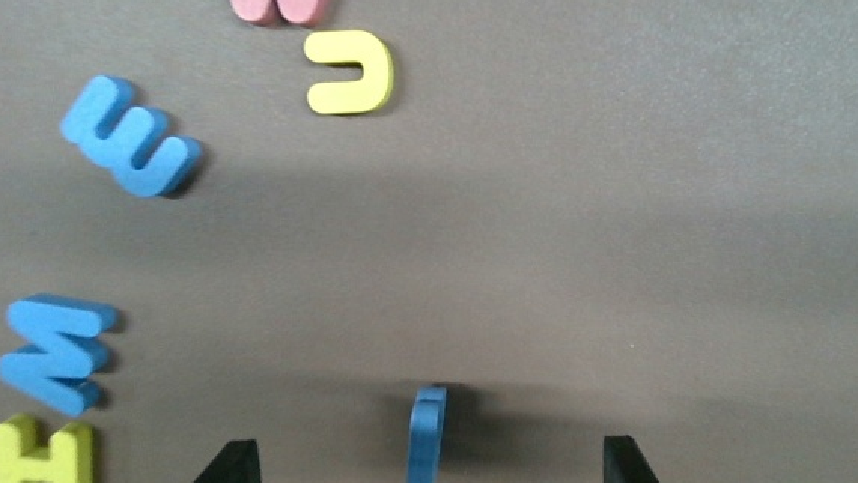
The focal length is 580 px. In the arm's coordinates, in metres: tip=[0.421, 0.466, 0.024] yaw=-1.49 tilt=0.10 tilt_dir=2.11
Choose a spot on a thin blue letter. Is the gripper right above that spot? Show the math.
Thin blue letter: pixel (428, 434)
Going straight down, the gripper lands at: (437, 432)
Gap right in the image ≈ -0.003 m
Gap up in the image ≈ -0.001 m
Image right, in the arm's axes = (cos(yaw), sin(yaw)) = (cos(-1.49), sin(-1.49)) = (0.081, -0.997)
Image up, in the arm's axes = (-sin(yaw), cos(yaw)) = (0.997, 0.081)
Move = gap right * image right + gap up * image up = -0.003 * (0.081, -0.997) + (-0.001) * (0.997, 0.081) = (-0.001, 0.003) m
New position = tip + move = (0.421, 0.466) + (-0.001, 0.003) = (0.420, 0.469) m
Length of the move = sqrt((-0.001)^2 + 0.003^2) = 0.003 m
Lined up (within 0.02 m)? 0.003 < 0.02, so yes
